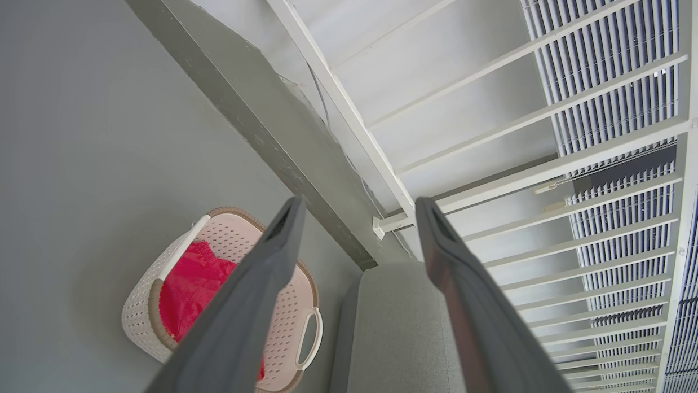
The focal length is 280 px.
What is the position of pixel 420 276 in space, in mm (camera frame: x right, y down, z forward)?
(180, 200, 689)

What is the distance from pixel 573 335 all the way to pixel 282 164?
1483mm

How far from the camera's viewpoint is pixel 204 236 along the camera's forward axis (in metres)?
0.475

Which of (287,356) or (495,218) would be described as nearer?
(287,356)

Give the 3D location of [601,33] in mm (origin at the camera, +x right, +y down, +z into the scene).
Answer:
(583, -377, 587)

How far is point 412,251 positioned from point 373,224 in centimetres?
40.6

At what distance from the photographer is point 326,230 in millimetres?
887

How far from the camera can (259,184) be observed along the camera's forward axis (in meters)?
0.704

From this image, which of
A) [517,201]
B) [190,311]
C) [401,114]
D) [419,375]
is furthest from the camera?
[517,201]

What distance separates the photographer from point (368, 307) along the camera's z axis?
683 millimetres

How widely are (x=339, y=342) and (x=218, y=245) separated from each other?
396mm

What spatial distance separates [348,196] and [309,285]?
458 mm

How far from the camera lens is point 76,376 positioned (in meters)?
0.313

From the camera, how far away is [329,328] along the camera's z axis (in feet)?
2.413

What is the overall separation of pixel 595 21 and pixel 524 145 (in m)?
0.464

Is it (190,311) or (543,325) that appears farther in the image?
(543,325)

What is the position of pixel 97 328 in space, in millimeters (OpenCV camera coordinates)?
(-332, 175, 347)

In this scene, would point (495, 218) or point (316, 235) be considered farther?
point (495, 218)

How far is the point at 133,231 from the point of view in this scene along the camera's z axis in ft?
1.396

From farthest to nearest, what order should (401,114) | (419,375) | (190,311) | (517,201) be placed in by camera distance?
(517,201)
(401,114)
(419,375)
(190,311)

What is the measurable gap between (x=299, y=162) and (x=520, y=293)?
45.01 inches

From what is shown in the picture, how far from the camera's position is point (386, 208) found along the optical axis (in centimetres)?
120.8

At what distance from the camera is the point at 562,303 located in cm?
114.1
